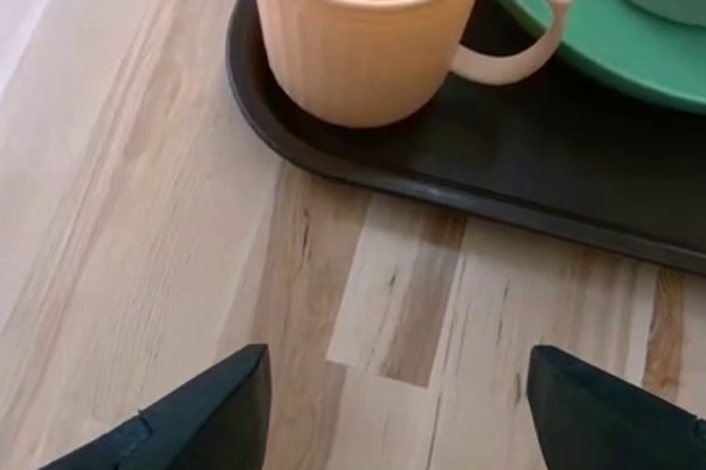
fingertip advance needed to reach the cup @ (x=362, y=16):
4.0 in
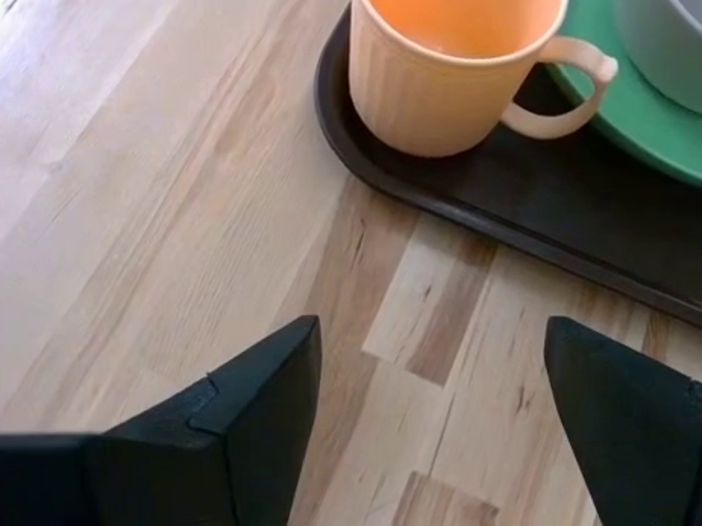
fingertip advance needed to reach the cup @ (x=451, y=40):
7.7 in
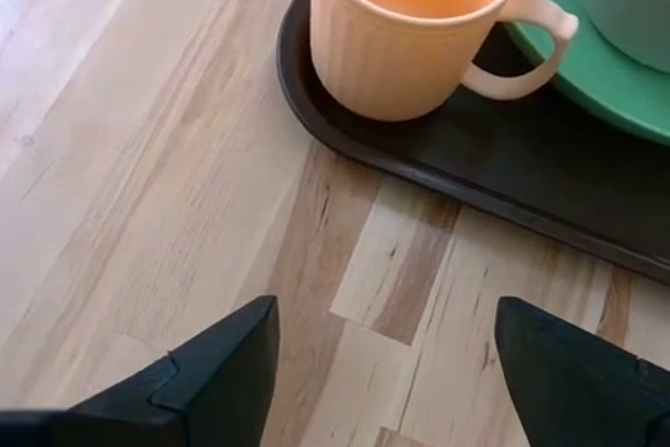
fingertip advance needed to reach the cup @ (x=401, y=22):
3.9 in
